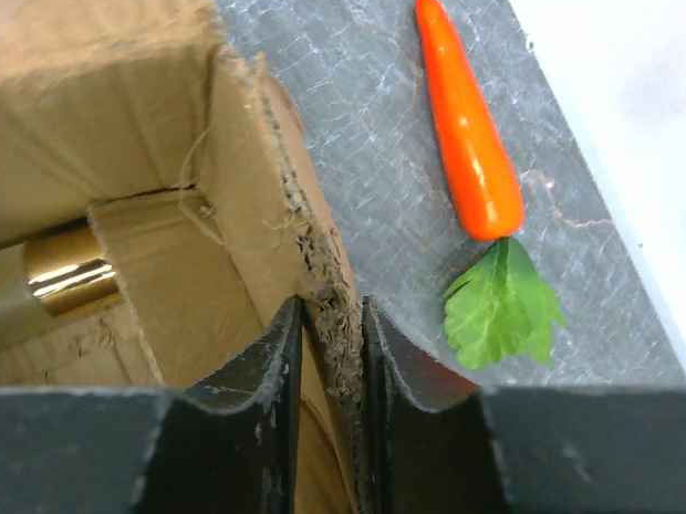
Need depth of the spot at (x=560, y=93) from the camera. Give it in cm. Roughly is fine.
35 centimetres

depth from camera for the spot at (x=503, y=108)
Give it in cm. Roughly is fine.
33 centimetres

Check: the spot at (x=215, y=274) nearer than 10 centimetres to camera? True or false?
false

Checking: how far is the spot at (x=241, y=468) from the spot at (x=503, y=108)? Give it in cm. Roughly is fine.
34 centimetres

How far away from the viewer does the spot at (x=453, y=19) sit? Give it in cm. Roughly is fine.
31 centimetres

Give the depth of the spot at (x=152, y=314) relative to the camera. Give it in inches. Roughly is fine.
8 inches

